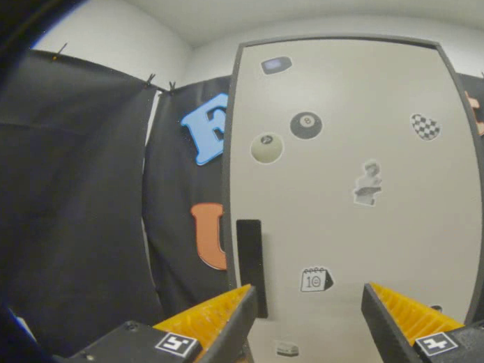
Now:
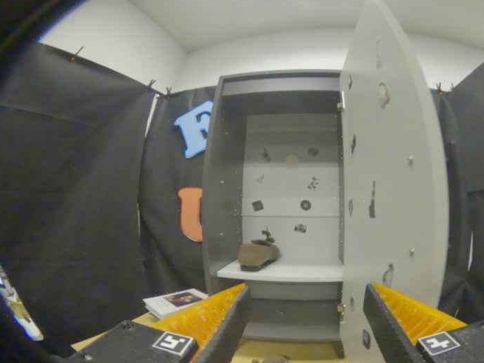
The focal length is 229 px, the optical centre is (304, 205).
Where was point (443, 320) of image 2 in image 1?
on the gripper
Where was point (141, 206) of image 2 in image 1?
[147, 222]
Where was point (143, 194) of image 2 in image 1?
[147, 210]
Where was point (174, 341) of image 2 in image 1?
on the gripper
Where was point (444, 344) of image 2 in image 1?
on the gripper
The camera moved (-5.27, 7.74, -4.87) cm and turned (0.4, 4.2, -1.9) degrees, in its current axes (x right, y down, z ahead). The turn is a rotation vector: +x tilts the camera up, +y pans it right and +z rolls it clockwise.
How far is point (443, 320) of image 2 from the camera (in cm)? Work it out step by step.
Same point in image 1: it moves with the camera, so can't triangulate
Estimated depth ≈ 8.2 cm
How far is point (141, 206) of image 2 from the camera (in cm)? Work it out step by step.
Same point in image 1: (147, 222)
Lens distortion: too large to triangulate
Estimated depth ≈ 101.2 cm
